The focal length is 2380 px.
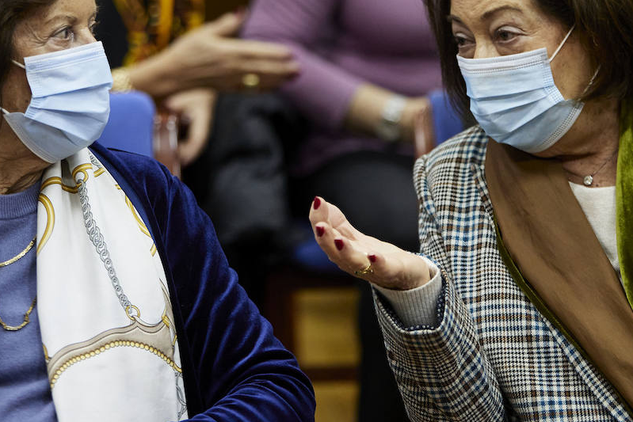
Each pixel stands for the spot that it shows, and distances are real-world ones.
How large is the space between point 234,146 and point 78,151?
2246 mm

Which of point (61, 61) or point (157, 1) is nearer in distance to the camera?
point (61, 61)

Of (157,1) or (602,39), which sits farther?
(157,1)

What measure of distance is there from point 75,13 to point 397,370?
0.70 metres

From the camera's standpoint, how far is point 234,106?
235 inches

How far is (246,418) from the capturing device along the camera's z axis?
10.8ft

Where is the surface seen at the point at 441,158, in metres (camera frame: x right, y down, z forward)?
(0.21, -0.09, 3.92)

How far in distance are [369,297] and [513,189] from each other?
165 cm

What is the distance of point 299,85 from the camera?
5882 millimetres

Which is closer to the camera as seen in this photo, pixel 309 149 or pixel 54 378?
pixel 54 378

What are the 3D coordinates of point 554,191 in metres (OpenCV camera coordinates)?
(0.37, -0.03, 3.66)

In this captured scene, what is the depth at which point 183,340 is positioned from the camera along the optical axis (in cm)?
349

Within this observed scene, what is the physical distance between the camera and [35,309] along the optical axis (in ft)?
11.1

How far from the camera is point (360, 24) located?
5975 mm

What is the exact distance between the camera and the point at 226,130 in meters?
5.90

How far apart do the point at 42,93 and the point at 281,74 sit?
2345 mm

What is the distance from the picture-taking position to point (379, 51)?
6.01 m

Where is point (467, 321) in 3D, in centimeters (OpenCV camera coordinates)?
(22, 16, 344)

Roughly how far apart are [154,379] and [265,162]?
2443 mm

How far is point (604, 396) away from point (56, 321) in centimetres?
81

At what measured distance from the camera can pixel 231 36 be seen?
6.08 metres
